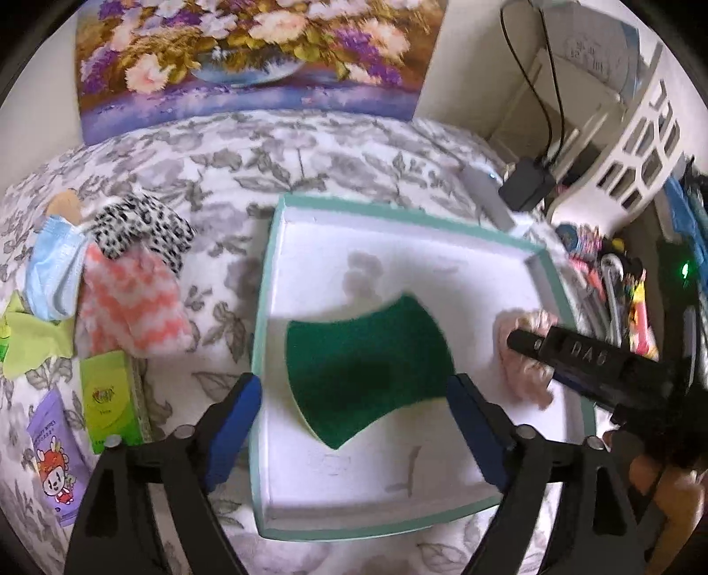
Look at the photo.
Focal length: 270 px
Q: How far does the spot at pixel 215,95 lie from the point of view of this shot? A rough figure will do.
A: 27 cm
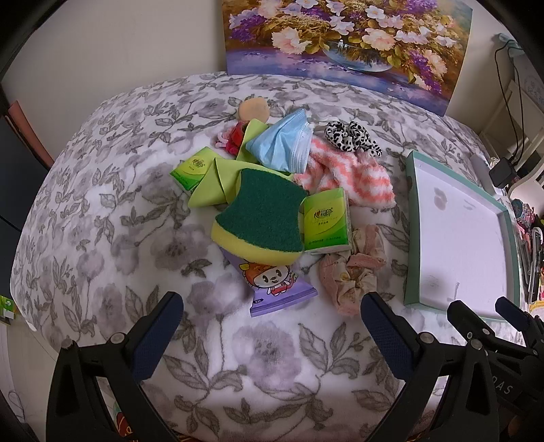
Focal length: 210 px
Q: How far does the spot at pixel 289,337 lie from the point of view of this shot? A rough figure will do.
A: 18 cm
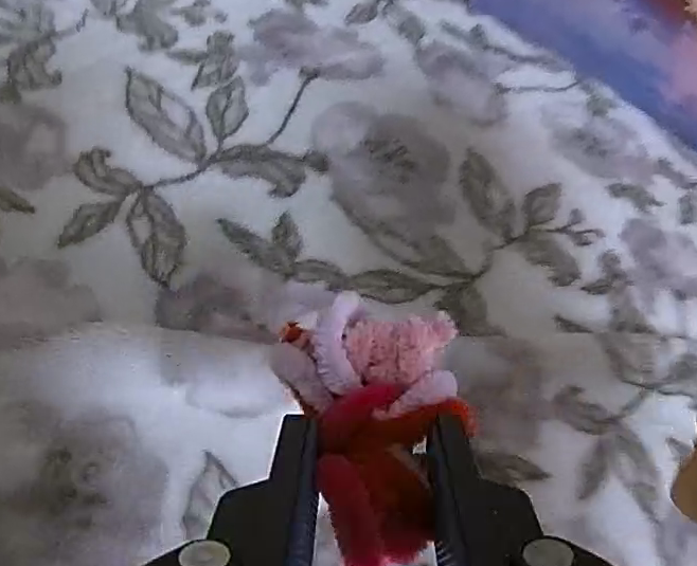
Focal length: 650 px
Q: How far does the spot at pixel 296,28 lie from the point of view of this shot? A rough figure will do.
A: 31 cm
